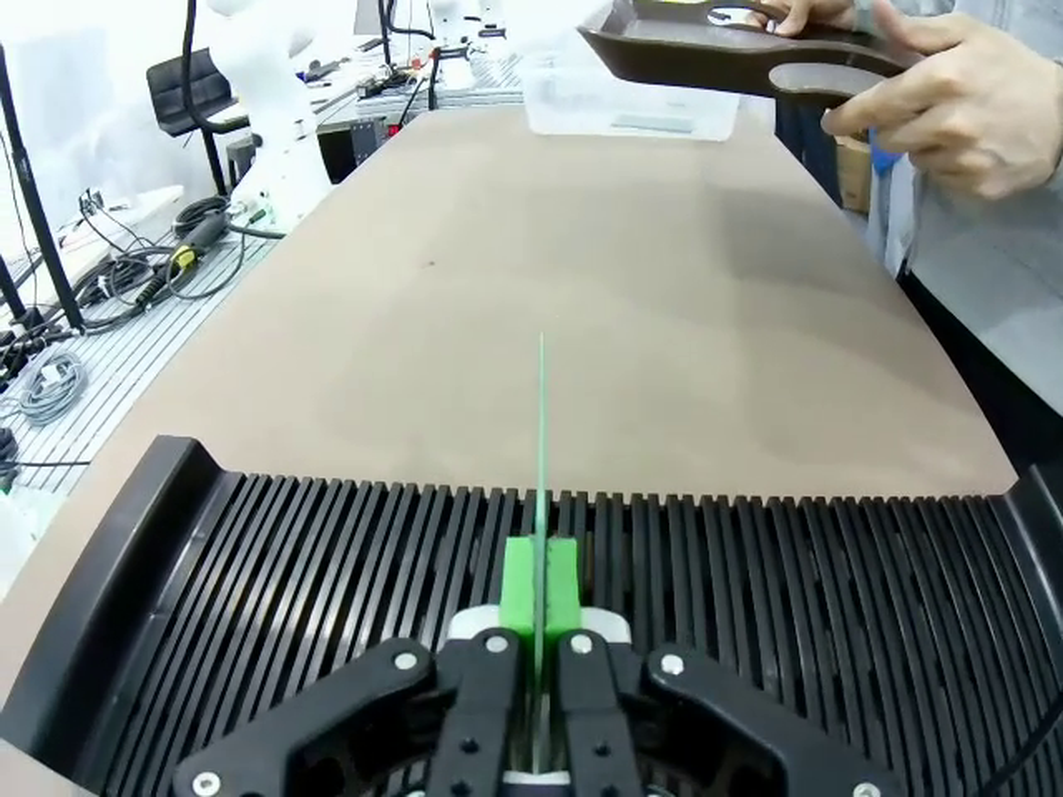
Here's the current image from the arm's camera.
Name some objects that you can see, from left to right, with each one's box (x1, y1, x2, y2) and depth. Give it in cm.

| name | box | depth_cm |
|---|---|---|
| black slotted rack | [0, 438, 1063, 797] | 18.8 |
| black chair | [146, 48, 236, 194] | 237.8 |
| clear plastic bin | [520, 32, 739, 141] | 71.6 |
| cardboard box | [835, 138, 872, 214] | 251.5 |

